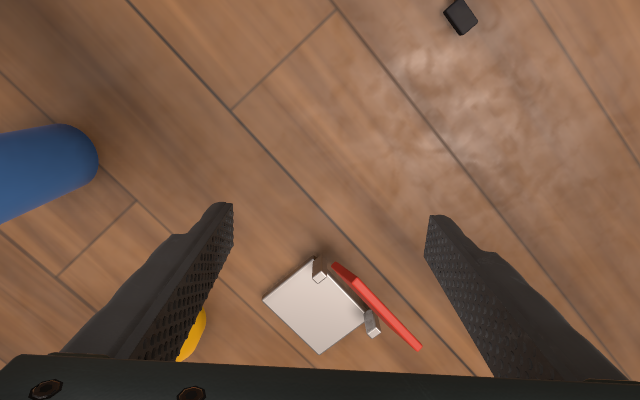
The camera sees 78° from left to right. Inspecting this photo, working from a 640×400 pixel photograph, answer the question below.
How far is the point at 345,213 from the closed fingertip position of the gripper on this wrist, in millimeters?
221

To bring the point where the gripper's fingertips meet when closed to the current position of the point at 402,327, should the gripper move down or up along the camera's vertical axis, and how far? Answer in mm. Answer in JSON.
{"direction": "down", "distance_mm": 95}

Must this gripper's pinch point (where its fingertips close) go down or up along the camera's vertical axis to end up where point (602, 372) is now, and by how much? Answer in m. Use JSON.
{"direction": "down", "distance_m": 0.026}

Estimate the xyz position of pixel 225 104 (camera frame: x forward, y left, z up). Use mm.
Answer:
(393, 94, 94)

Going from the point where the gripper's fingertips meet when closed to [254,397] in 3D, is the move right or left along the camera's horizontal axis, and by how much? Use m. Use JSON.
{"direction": "left", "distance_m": 0.017}

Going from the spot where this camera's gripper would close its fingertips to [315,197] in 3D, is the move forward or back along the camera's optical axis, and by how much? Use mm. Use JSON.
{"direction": "forward", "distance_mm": 214}

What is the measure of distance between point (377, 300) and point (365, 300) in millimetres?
26

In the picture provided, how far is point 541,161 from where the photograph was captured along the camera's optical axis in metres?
0.410

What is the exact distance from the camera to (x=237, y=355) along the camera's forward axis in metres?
0.481

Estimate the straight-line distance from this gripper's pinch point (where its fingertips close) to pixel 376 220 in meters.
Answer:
0.229

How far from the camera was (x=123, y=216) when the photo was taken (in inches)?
16.88

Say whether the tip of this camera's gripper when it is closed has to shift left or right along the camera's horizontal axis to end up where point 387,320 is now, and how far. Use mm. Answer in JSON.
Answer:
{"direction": "right", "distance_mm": 53}

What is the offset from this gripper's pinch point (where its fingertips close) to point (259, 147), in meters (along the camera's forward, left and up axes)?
(0.198, 0.067, 0.069)

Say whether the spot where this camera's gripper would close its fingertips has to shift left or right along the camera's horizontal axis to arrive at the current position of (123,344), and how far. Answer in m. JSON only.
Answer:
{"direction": "left", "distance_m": 0.052}

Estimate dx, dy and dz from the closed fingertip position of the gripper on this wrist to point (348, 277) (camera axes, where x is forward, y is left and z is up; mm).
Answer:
(134, -19, -51)

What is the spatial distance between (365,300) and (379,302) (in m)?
0.026

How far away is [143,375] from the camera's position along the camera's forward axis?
71 mm

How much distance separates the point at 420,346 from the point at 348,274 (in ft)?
0.297

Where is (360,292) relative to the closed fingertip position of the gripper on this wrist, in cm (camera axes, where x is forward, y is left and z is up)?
(12.5, -2.9, -6.2)

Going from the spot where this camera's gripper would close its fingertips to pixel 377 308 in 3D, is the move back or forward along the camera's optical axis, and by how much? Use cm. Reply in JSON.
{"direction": "forward", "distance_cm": 13.0}
